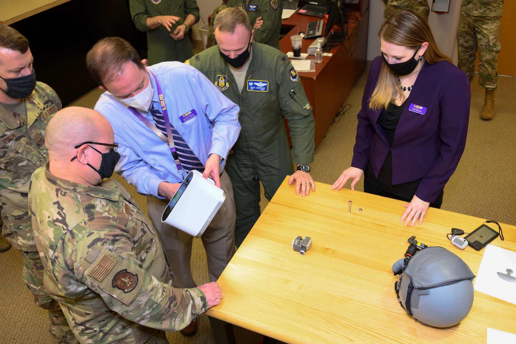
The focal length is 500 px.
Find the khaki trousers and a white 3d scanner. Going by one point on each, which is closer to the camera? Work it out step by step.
Khaki trousers: at (210, 238), depth ≈ 245.0 cm
White 3d scanner: at (194, 204), depth ≈ 185.9 cm
Depths: 185.9 < 245.0
Closer: white 3d scanner
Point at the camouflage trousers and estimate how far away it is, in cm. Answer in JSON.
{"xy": [481, 43], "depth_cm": 390.8}
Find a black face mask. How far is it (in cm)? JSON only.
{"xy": [105, 162], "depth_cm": 173.6}
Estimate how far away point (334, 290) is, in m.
1.827
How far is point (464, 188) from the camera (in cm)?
342.4
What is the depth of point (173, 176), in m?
2.219
